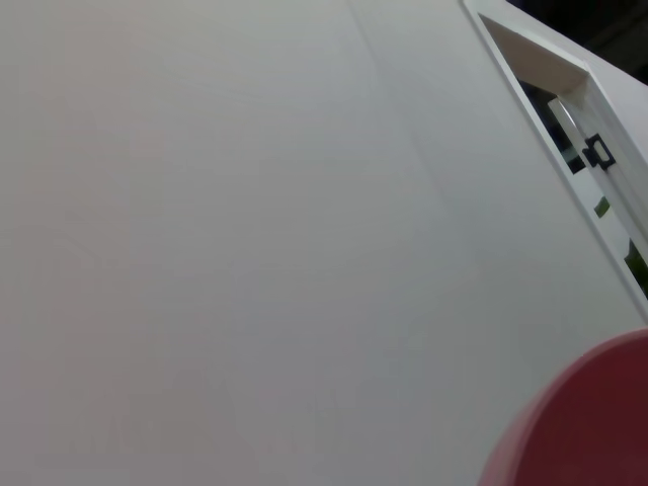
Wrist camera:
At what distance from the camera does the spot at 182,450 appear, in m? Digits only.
0.464
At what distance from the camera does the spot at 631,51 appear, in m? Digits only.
4.481
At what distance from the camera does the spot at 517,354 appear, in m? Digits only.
0.848
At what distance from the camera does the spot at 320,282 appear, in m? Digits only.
0.651
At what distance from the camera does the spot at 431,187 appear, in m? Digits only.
0.914
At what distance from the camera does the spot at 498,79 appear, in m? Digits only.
1.354
